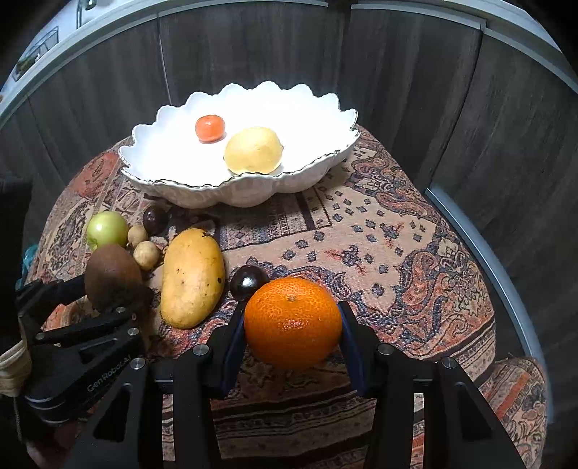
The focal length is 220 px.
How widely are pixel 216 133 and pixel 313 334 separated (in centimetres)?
29.6

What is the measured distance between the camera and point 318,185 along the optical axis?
241 millimetres

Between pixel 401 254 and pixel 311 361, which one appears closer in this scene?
pixel 311 361

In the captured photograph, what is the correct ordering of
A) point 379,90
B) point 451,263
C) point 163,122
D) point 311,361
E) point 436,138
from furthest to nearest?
point 379,90
point 436,138
point 163,122
point 451,263
point 311,361

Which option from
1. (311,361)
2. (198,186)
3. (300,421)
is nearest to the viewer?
(311,361)

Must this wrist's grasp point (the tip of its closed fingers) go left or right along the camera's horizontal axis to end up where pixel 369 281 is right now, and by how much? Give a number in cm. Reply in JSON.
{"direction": "right", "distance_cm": 6.1}

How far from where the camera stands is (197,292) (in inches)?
5.31

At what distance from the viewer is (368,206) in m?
0.22

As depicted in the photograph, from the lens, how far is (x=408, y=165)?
0.39m

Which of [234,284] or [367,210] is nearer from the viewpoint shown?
[234,284]

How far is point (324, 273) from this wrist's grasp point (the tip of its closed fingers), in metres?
0.06

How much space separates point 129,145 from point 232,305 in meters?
0.39

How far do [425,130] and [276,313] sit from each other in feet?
1.34

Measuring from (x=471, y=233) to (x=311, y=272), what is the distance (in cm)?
31.9

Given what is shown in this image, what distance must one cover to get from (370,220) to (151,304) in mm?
214

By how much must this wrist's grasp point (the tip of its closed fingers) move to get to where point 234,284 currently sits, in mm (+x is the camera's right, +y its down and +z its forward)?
(-42, -11, 23)

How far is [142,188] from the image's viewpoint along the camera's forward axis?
17.1 centimetres

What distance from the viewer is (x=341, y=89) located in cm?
48.4

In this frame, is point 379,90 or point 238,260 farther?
point 379,90

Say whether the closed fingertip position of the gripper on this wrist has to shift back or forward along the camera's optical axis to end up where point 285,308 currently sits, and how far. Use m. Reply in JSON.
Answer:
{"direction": "back", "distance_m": 0.037}

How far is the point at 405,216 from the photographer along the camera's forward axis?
217 mm

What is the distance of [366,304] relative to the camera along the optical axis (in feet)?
0.53

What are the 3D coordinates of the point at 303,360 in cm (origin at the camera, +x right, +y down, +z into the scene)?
(0.5, 4.8, 8.6)

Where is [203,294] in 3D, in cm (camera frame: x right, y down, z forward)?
(-5.8, 3.0, 13.6)

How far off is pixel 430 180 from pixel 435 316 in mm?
305

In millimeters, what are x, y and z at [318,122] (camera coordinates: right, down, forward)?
(36, -172, 270)

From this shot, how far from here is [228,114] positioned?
11.98 inches
